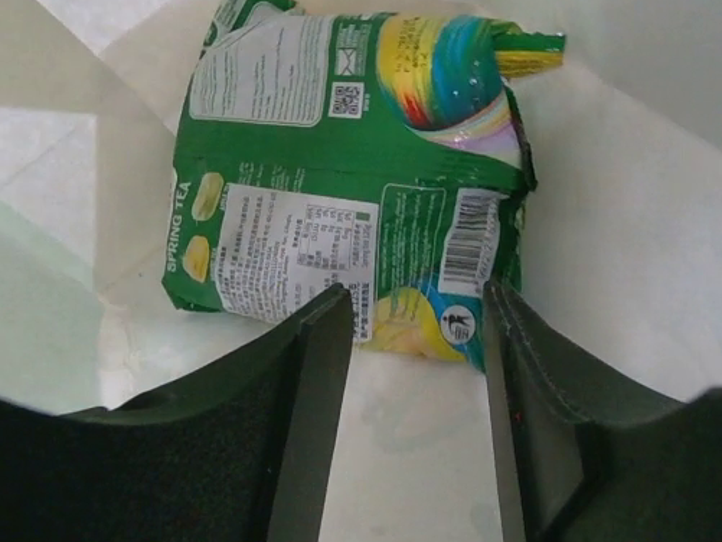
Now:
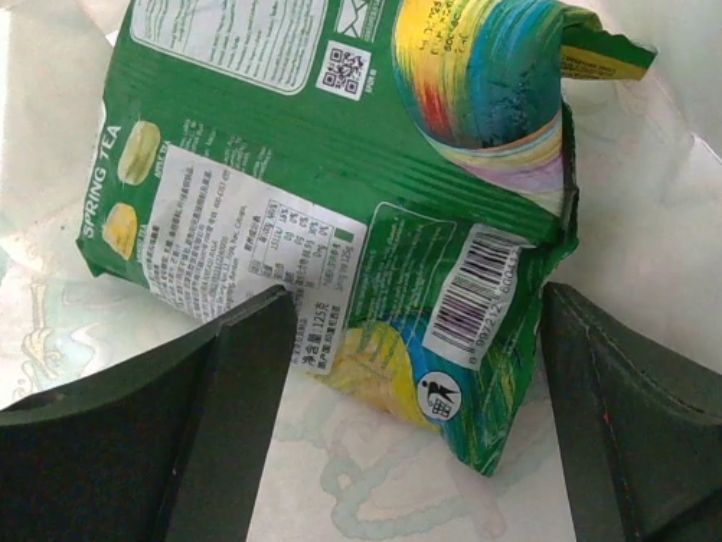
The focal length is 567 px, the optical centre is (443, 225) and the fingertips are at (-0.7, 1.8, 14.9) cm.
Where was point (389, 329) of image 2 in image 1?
[411, 290]
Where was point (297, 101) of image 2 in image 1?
[317, 129]
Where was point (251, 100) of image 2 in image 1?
[284, 137]
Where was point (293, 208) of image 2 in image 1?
[324, 206]
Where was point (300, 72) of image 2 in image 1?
[316, 109]
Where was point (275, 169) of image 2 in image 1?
[309, 181]
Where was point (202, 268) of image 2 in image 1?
[261, 271]
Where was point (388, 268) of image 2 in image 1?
[401, 239]
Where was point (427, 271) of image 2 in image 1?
[431, 236]
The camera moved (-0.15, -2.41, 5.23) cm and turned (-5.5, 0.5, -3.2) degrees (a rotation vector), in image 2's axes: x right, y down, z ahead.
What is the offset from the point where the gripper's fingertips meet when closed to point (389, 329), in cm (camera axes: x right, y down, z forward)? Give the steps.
In image 1: (411, 290)
Lens distortion: small
With the camera's turn undone = (411, 290) rotated by (5.5, -0.5, 3.2) degrees = (404, 233)
Disparity in y = 233 - 329 = -96 px
Pixels from centre = 233 - 225 = 8 px
Depth = (focal length × move down - pixels from centre × move ahead) / disparity = (567 × (-2.41) - 8 × 5.23) / (-96) = (-1366.47 - 41.84) / (-96) = -1408.31 / (-96) = 14.7 cm
Right of the camera = (x - centre x) × depth / focal length = (389 - 443) × 14.7 / 567 = -1.4 cm
Down from the camera = (y - centre y) × depth / focal length = (329 - 225) × 14.7 / 567 = 2.7 cm
From the fingertips = (right, down, depth) - fingertips = (-1.4, 2.7, 14.7) - (-0.7, 1.8, 14.9) = (-0.7, 0.9, -0.2) cm
Is that point where the fingertips would close? yes
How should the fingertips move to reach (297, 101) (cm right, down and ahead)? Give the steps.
In image 1: (317, 129)
Lens distortion: small
With the camera's turn undone = (317, 129) rotated by (5.5, -0.5, 3.2) degrees = (316, 64)
Disparity in y = 64 - 101 = -37 px
Pixels from centre = 64 - 225 = -161 px
Depth = (focal length × move down - pixels from centre × move ahead) / disparity = (567 × (-2.41) - (-161) × 5.23) / (-37) = (-1366.47 - (-842.03)) / (-37) = -524.44 / (-37) = 14.2 cm
Right of the camera = (x - centre x) × depth / focal length = (297 - 443) × 14.2 / 567 = -3.7 cm
Down from the camera = (y - centre y) × depth / focal length = (101 - 225) × 14.2 / 567 = -3.1 cm
From the fingertips = (right, down, depth) - fingertips = (-3.7, -3.1, 14.2) - (-0.7, 1.8, 14.9) = (-3.0, -4.9, -0.7) cm
Is that point where the fingertips would close? no
